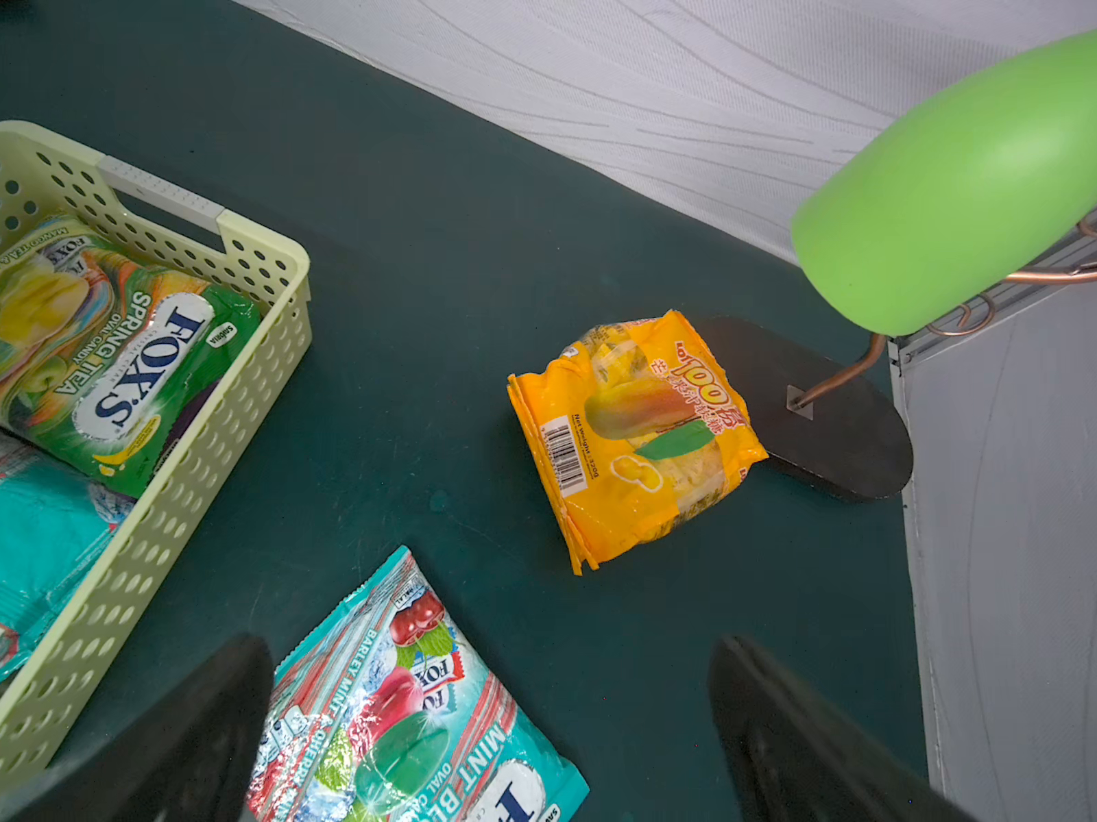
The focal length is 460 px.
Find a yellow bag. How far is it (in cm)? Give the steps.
Position in the image: (644, 443)
Endpoints: (585, 335), (677, 524)
Span in pixels = √((677 - 585)² + (524 - 335)²) = 210 px
Physical span ≈ 14.5 cm
Distance from the camera = focal length · physical span / span in pixels = 460 · 14.5 / 210 = 31.8 cm
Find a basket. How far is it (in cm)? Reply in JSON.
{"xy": [18, 183], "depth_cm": 29.5}
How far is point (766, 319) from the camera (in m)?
0.49
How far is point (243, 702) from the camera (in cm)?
8.2
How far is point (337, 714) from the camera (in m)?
0.25
